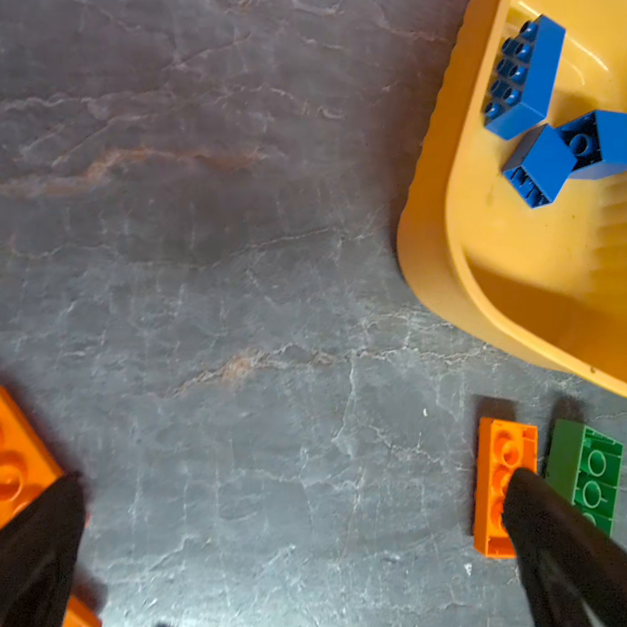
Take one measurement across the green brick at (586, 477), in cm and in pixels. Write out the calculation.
Physical size ≈ 4.1 cm
Edges: (545, 469), (618, 484)
Apparent size = √((618 − 545)² + (484 − 469)²) = 75 px
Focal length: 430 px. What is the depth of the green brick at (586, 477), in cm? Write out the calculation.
Depth = focal length × physical size ÷ apparent size = 430 × 4.1 ÷ 75 = 23.5 cm
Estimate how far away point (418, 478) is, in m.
0.231
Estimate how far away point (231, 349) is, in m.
0.212
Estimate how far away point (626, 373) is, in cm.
22.3
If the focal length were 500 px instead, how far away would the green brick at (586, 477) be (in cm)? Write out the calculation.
Depth = focal length × physical size ÷ apparent size = 500 × 4.1 ÷ 75 = 27.3 cm
